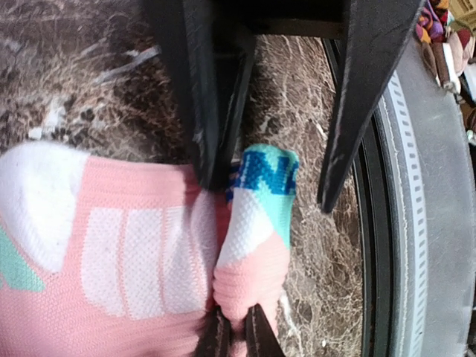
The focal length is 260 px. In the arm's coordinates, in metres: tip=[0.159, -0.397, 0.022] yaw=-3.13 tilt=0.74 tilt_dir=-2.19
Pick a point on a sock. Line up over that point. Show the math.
Sock: at (250, 273)
Spot straight below the gripper: (224, 306)
Gap right in the picture ≈ -0.004 m
Gap up in the picture ≈ 0.021 m
Picture right, in the arm's axes = (cos(yaw), sin(yaw)) = (cos(-3.13), sin(-3.13)) = (-1.000, -0.012)
Picture up, in the arm's axes = (-sin(yaw), cos(yaw)) = (0.012, -1.000)
Move = gap right × picture right + gap up × picture up = -0.004 × (-1.000, -0.012) + 0.021 × (0.012, -1.000) = (0.004, -0.021) m
Goal = tip + move = (0.159, -0.397) + (0.004, -0.021) = (0.163, -0.418) m
Distance to move = √(0.004² + (-0.021)²) = 0.021 m
Already lined up (within 0.02 m)? 0.021 ≥ 0.02, so no
